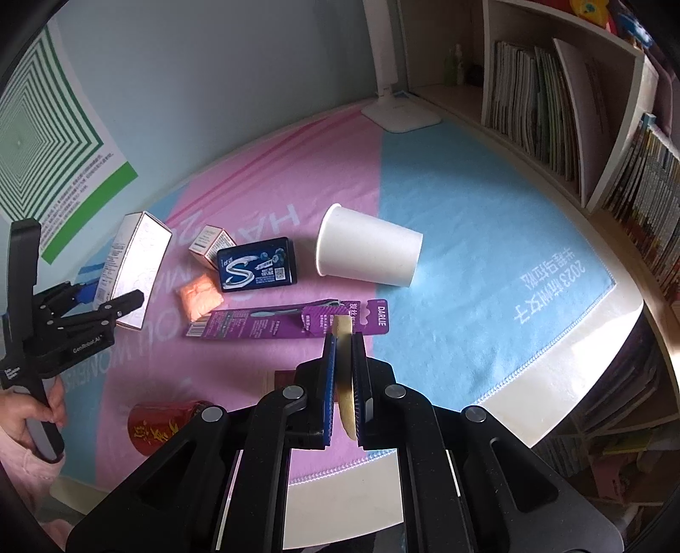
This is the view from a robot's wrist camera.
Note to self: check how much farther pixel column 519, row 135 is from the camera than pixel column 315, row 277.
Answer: ~5 cm
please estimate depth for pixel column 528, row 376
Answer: ~18 cm
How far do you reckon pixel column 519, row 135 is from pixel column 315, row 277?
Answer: ~42 cm
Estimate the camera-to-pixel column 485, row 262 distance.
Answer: ~25 cm
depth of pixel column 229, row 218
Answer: ~37 cm
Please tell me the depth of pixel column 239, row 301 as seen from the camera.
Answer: ~28 cm
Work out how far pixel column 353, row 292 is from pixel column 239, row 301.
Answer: ~13 cm
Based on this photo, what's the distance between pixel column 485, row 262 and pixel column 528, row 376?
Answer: ~13 cm
